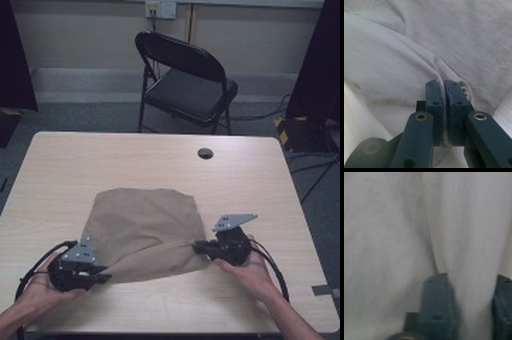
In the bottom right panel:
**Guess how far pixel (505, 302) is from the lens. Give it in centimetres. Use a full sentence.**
Looking through the camera, pixel (505, 302) is about 8.1 cm away.

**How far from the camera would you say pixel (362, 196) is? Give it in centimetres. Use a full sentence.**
Measured from the camera, pixel (362, 196) is 13.5 cm away.

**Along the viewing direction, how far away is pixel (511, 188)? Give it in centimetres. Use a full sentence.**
Pixel (511, 188) sits 13.1 cm from the camera.

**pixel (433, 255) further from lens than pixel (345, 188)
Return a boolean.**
False

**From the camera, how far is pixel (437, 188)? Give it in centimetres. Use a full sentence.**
The estimated depth of pixel (437, 188) from the camera is 13.2 cm.

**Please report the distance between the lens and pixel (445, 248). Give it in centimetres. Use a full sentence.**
Relative to the camera, pixel (445, 248) sits at a depth of 11.2 cm.

